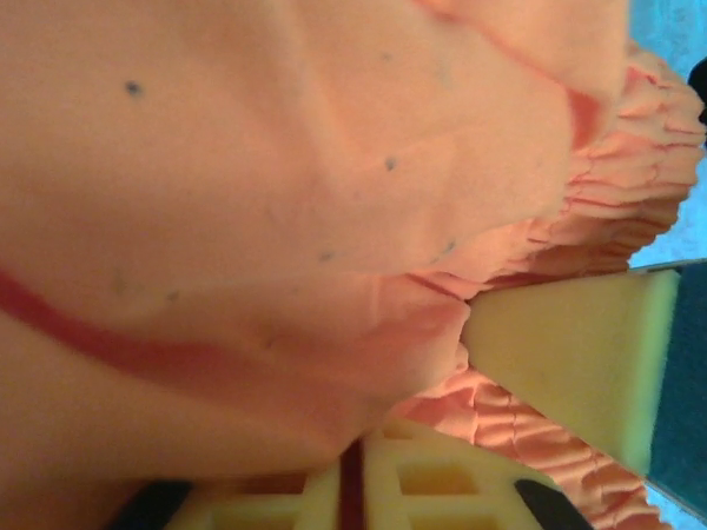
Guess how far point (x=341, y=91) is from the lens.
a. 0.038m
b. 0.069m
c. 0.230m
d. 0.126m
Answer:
b
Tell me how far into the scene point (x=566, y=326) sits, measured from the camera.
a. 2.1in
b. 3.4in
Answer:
b
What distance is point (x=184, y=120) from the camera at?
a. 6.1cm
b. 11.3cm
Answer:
a
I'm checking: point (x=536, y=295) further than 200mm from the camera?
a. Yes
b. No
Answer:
b
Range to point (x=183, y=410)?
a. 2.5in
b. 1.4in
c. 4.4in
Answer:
a
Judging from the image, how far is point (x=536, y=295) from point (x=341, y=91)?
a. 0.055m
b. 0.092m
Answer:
a
